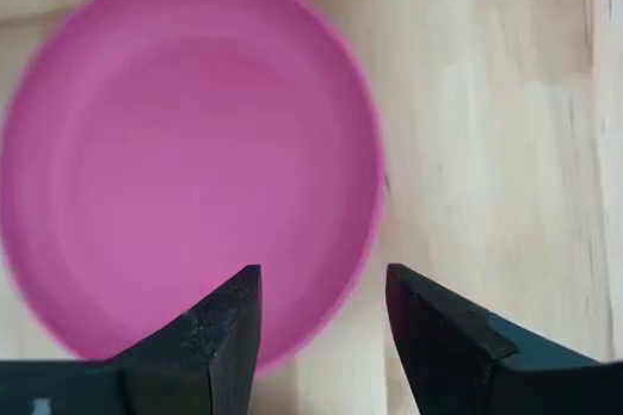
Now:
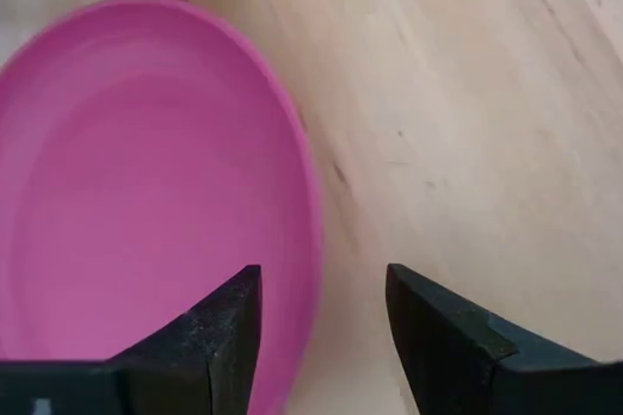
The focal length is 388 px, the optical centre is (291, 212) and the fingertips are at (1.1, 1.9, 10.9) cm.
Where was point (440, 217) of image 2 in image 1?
[449, 237]
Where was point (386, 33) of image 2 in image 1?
[455, 86]
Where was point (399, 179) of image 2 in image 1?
[428, 201]
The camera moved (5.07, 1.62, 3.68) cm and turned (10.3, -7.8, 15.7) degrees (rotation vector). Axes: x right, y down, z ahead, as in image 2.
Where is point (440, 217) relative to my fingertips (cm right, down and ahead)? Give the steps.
Same point in image 1: (449, 237)
Lens distortion: small
Corrected for the turn = (449, 237) rotated by (-10.3, 7.8, -15.7) degrees = (529, 256)
Parallax in x = 529 − 440 = 89 px
Pixels from centre = 529 − 291 = 238 px
Depth = (focal length × move right − pixels from centre × move ahead) ÷ parallax = (388 × 5.07 − 238 × 3.68) ÷ 89 = (1967.16 − 875.84) ÷ 89 = 1091.32 ÷ 89 = 12.3 cm
Right of the camera = (x − centre x) × depth ÷ focal length = (440 − 291) × 12.3 ÷ 388 = 4.7 cm
Down from the camera = (y − centre y) × depth ÷ focal length = (217 − 212) × 12.3 ÷ 388 = 0.2 cm
From the fingertips = (right, down, depth) − fingertips = (4.7, 0.2, 12.3) − (1.1, 1.9, 10.9) = (3.6, -1.7, 1.4) cm
Between the fingers? no
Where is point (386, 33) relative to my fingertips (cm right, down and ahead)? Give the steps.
Same point in image 1: (455, 86)
Lens distortion: small
Corrected for the turn = (455, 86) rotated by (-10.3, 7.8, -15.7) degrees = (478, 107)
Parallax in x = 478 − 386 = 92 px
Pixels from centre = 478 − 291 = 187 px
Depth = (focal length × move right − pixels from centre × move ahead) ÷ parallax = (388 × 5.07 − 187 × 3.68) ÷ 92 = (1967.16 − 688.16) ÷ 92 = 1279 ÷ 92 = 13.9 cm
Right of the camera = (x − centre x) × depth ÷ focal length = (386 − 291) × 13.9 ÷ 388 = 3.4 cm
Down from the camera = (y − centre y) × depth ÷ focal length = (33 − 212) × 13.9 ÷ 388 = -6.4 cm
From the fingertips = (right, down, depth) − fingertips = (3.4, -6.4, 13.9) − (1.1, 1.9, 10.9) = (2.3, -8.3, 3.0) cm
Between the fingers? no
